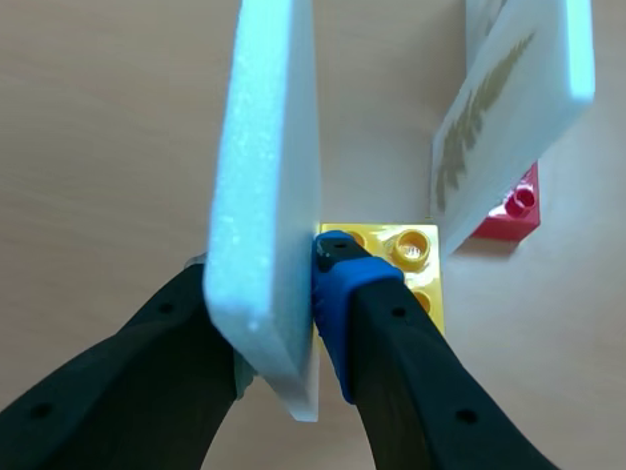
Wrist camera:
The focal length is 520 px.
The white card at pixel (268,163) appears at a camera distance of 7.1 cm.
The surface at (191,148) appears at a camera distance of 23.3 cm.
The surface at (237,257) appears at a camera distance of 6.6 cm.
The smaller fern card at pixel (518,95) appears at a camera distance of 12.7 cm.
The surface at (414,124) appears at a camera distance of 23.6 cm.
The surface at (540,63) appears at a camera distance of 11.5 cm.
